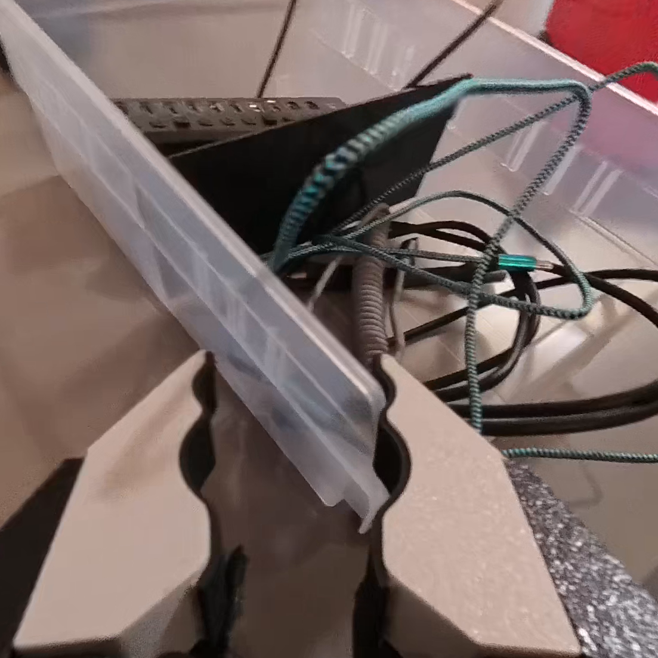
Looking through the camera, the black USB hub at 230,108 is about 27.1 centimeters away.
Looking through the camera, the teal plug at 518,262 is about 25.1 centimeters away.
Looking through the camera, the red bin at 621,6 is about 45.5 centimeters away.
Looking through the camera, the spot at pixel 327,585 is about 17.2 centimeters away.
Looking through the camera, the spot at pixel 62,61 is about 18.9 centimeters away.
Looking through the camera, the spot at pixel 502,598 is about 6.4 centimeters away.
